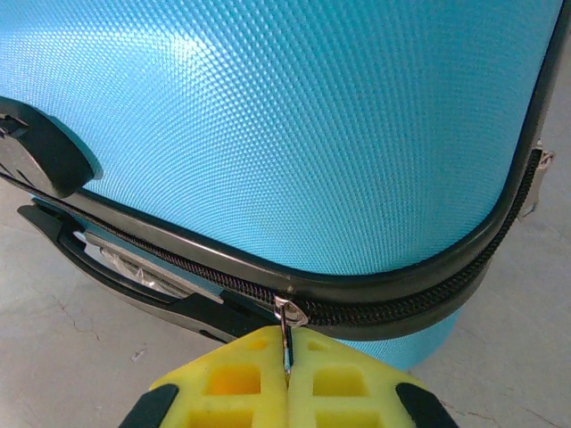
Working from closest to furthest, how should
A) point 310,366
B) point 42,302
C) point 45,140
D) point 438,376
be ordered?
point 310,366, point 45,140, point 438,376, point 42,302

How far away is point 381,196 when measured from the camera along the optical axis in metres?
0.081

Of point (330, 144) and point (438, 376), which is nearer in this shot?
point (330, 144)

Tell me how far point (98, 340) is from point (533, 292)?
27.8 cm

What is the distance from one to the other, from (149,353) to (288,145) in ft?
0.680

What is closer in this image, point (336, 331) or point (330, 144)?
point (330, 144)

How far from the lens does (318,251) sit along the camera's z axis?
0.300ft

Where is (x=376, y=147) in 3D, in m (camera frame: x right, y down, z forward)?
(0.020, -0.014, 0.073)

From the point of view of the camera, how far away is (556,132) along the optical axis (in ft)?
0.851

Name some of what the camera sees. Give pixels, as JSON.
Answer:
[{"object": "black carry handle", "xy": [125, 267]}]

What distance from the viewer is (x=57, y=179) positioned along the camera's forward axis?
0.104 m

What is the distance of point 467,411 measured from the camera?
166 mm

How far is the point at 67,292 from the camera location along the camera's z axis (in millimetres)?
281

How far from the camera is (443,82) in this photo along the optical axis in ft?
0.223

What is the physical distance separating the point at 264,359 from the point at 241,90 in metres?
0.055

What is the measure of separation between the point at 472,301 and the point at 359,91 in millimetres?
178

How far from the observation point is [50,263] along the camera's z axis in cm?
31.0

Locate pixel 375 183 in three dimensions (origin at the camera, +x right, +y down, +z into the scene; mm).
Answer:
(21, -7, 79)
